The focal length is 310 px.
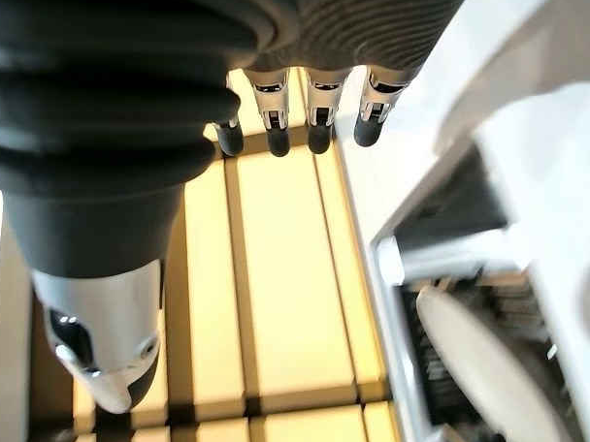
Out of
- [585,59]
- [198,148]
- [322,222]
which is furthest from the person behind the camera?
[322,222]

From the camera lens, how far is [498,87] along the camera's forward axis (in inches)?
7.83

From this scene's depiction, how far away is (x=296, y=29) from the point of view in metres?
0.064

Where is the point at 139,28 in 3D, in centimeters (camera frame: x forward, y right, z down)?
(4.5, -2.3, -2.8)

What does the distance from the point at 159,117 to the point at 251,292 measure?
688mm

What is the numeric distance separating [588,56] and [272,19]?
176 mm

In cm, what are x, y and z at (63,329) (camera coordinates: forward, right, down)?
(6.7, -5.3, 2.5)

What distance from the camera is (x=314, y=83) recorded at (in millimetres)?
131

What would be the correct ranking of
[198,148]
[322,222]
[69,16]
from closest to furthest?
[69,16]
[198,148]
[322,222]

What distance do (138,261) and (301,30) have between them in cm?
6.5

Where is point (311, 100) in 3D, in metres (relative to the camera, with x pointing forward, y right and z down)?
(0.147, 0.008, -0.056)

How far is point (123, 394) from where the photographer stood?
0.265 feet

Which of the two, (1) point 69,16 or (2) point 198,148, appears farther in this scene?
(2) point 198,148

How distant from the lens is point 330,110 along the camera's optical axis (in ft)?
0.501

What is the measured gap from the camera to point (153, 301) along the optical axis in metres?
0.076

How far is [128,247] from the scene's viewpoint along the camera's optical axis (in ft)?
0.206

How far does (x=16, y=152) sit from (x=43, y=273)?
0.086 feet

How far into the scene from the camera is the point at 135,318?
7.3 cm

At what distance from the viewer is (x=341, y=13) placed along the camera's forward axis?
0.071 metres

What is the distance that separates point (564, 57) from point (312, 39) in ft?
0.527

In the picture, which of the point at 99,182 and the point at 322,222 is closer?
the point at 99,182

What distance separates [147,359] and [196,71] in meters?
0.073

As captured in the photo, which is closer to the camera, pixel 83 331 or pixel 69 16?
pixel 69 16
